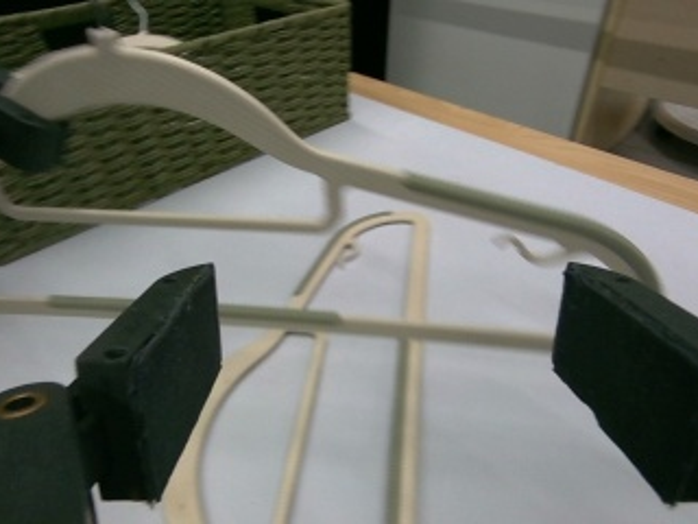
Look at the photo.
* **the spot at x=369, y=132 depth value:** 0.51 meters
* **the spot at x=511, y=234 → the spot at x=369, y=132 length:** 0.21 meters
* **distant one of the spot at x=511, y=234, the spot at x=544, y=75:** the spot at x=544, y=75
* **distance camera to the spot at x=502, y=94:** 1.53 meters
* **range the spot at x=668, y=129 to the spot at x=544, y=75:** 0.61 meters
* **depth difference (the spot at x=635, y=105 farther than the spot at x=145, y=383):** 1.62 meters
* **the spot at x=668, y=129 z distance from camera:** 1.67 meters
